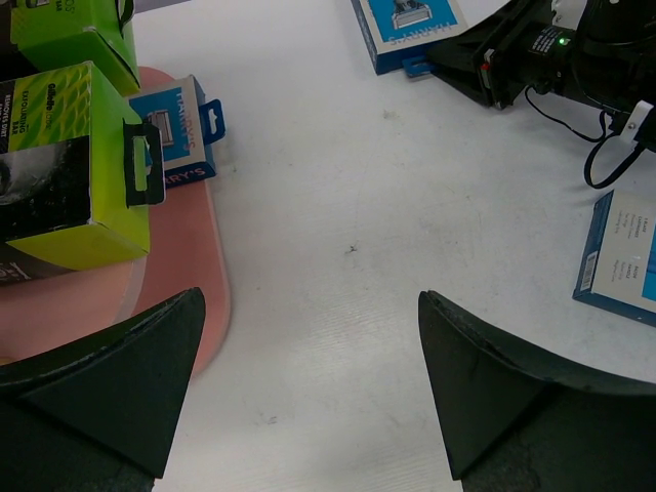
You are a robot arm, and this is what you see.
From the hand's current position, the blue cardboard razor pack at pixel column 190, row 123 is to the left.
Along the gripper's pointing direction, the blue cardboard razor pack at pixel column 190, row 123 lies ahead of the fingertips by 28.7 cm.
